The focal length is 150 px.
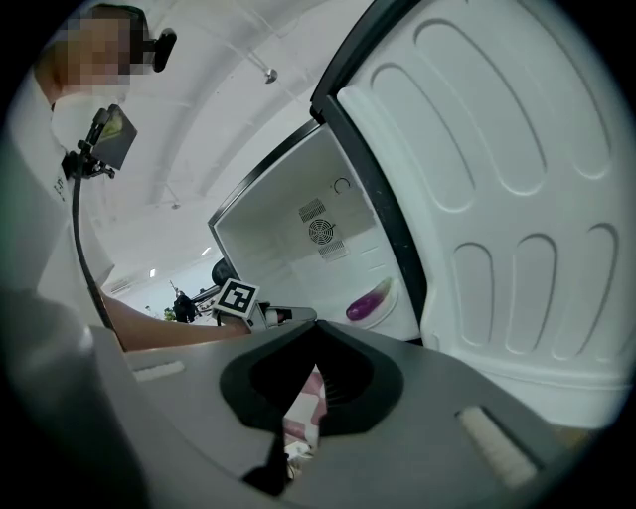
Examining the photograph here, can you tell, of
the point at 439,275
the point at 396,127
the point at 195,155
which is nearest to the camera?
the point at 396,127

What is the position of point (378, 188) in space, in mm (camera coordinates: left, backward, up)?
(-66, -150, 68)

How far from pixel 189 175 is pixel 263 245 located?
421.9 centimetres

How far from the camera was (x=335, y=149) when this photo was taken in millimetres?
261

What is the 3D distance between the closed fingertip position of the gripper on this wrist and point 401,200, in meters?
0.14

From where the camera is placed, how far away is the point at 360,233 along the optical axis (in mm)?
443

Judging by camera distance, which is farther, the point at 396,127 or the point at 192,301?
the point at 192,301

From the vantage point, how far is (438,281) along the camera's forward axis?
0.445 feet

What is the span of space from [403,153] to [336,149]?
0.19 m

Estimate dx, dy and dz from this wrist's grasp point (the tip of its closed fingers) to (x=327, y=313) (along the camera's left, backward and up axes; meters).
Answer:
(-0.041, -0.393, -0.165)

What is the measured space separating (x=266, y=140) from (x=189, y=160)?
187.5cm

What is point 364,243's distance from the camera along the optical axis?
0.45 meters

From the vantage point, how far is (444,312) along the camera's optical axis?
0.14m

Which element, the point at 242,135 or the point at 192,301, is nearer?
the point at 192,301

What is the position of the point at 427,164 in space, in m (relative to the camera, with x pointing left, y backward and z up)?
(-0.099, -0.106, 0.078)

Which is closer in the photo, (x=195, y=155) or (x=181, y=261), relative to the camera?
(x=195, y=155)

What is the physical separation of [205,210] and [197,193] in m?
0.57

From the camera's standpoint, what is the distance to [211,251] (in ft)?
15.23

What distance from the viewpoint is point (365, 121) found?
0.389ft

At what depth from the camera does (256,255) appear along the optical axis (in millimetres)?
462

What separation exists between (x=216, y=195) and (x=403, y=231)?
5.15 metres

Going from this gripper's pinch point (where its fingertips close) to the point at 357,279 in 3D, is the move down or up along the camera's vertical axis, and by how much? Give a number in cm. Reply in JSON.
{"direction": "down", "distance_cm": 4.4}

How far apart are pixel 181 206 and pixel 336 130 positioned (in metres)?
5.16

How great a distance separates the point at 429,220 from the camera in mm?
125

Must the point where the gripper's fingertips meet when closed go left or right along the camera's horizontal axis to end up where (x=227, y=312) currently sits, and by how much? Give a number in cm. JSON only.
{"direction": "left", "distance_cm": 14.2}

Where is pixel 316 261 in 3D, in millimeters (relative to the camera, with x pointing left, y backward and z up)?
(5, -534, -39)

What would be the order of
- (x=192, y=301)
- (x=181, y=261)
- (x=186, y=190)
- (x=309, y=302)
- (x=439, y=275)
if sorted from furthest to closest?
(x=181, y=261)
(x=186, y=190)
(x=192, y=301)
(x=309, y=302)
(x=439, y=275)
